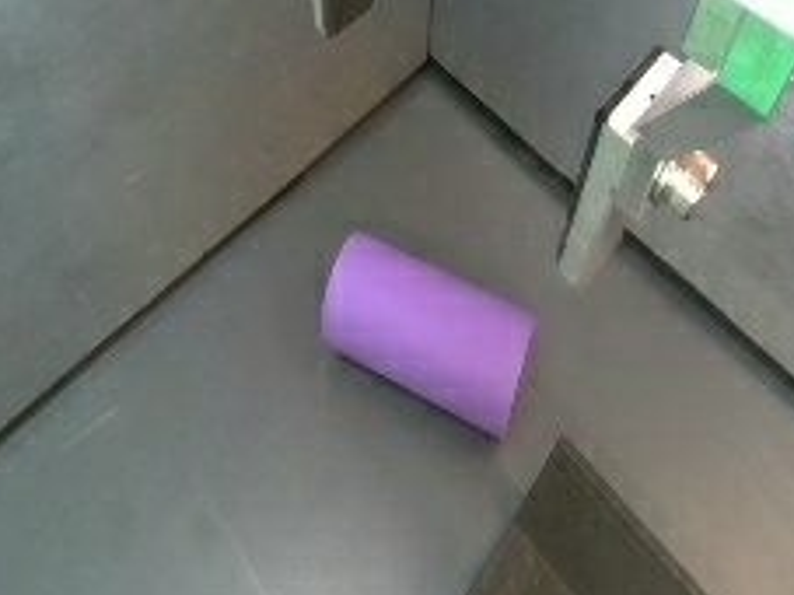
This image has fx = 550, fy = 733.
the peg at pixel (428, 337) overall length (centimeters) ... 9.8
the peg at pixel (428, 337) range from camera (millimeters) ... 264
